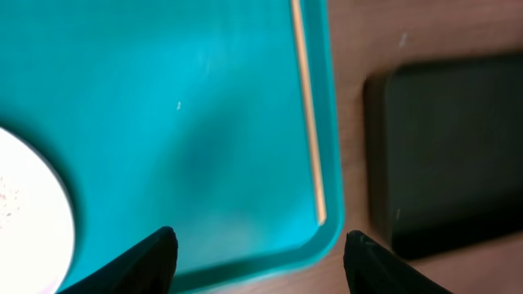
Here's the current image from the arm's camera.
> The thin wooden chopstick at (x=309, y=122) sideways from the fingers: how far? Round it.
4 cm to the right
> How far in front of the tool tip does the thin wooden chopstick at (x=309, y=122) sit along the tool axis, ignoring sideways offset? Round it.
16 cm
